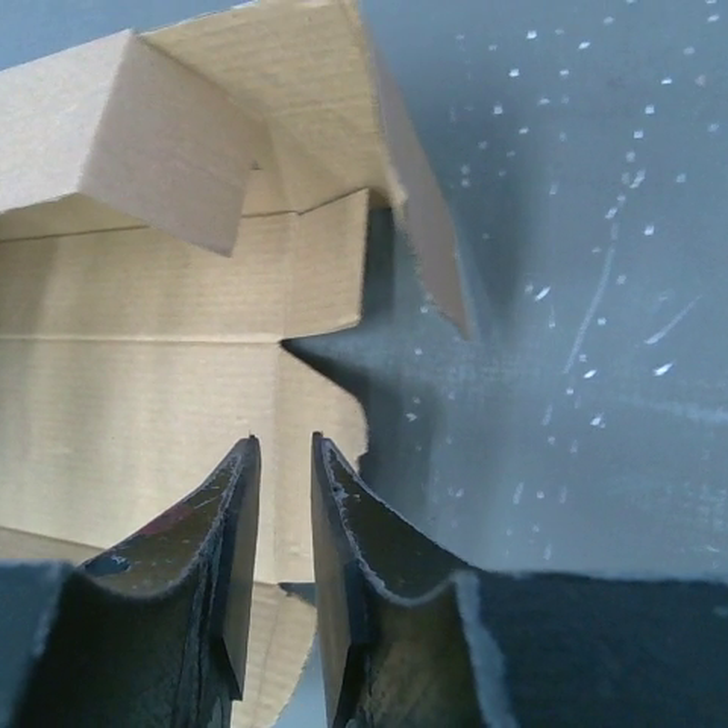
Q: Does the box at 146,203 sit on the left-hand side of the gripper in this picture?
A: yes
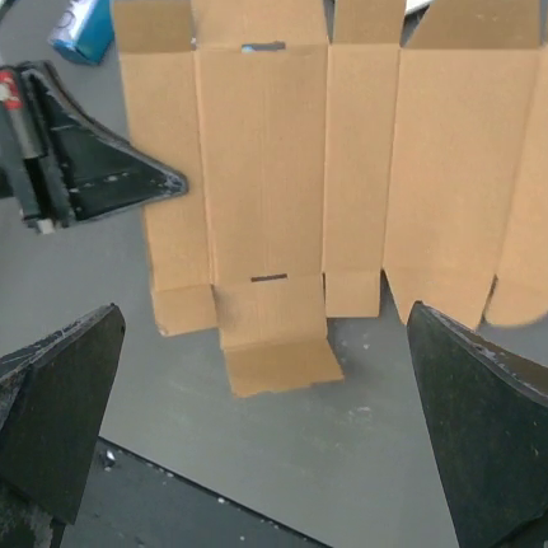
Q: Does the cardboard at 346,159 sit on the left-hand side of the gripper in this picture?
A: no
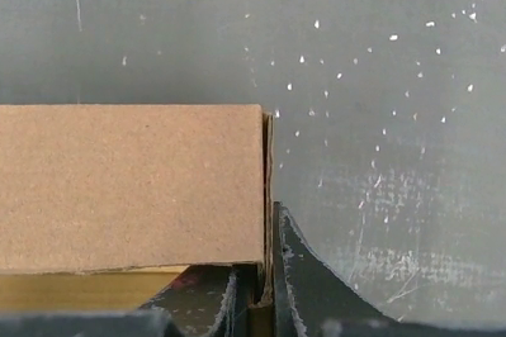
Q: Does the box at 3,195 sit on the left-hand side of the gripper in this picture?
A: yes
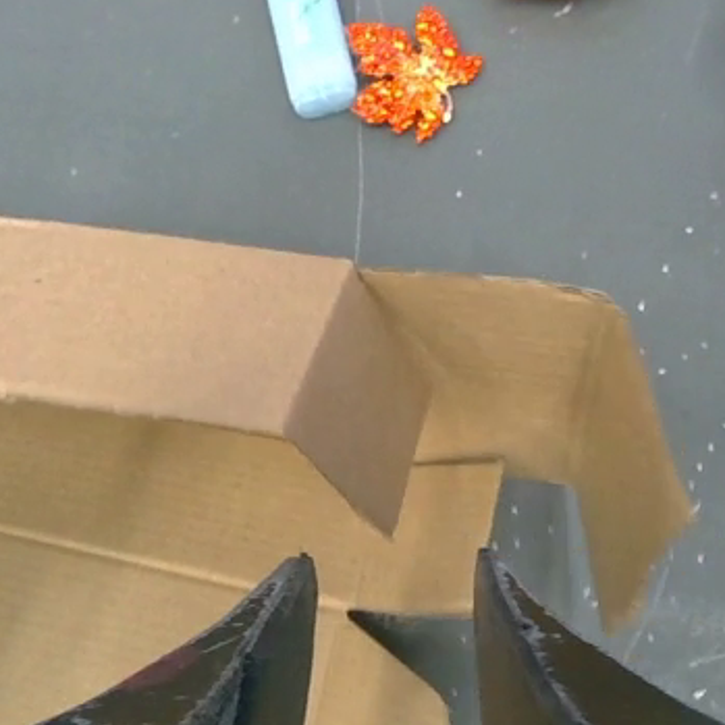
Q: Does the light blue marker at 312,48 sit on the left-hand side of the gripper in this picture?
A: yes
